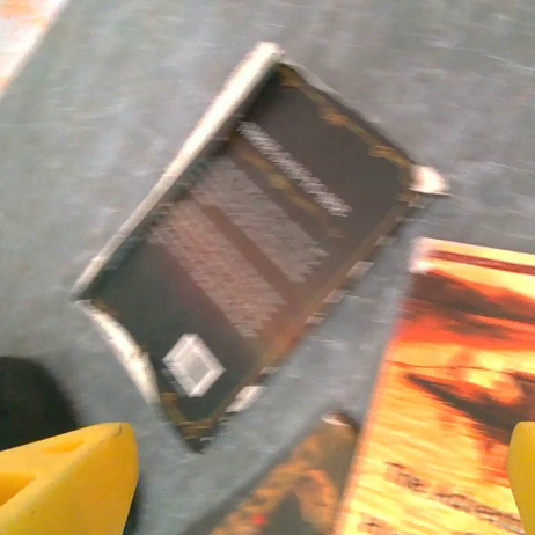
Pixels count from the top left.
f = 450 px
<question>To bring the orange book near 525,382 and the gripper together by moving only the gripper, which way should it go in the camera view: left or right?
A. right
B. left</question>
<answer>A</answer>
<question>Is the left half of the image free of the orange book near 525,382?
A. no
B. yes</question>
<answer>B</answer>
